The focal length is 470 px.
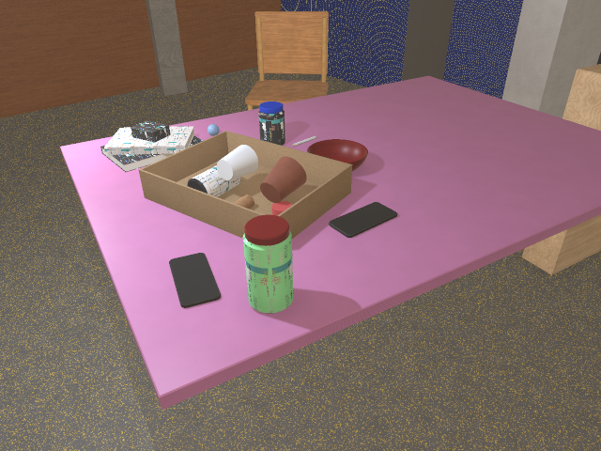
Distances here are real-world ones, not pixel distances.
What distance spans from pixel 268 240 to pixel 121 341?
122.7 centimetres

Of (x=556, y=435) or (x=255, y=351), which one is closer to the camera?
(x=255, y=351)

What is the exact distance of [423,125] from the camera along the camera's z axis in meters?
1.539

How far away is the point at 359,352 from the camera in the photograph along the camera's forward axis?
65.20 inches

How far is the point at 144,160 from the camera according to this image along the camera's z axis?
1.291 m

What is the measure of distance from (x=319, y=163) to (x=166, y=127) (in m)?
0.482

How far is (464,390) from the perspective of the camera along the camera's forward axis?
4.979ft

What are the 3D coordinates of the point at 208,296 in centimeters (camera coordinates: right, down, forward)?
(-15.9, 12.3, 82.6)

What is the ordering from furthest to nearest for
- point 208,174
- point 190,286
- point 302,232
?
point 208,174, point 302,232, point 190,286

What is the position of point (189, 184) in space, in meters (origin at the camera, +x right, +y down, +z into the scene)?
(-0.256, -0.094, 1.093)

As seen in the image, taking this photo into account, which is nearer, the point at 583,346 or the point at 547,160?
the point at 547,160

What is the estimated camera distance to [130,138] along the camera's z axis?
1.353 metres

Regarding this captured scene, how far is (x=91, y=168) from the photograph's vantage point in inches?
50.82

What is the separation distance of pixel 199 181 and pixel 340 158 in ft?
1.378

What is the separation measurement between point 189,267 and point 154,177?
0.956 ft

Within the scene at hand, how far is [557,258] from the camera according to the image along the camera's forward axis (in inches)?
77.03

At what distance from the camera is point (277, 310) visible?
0.792 m
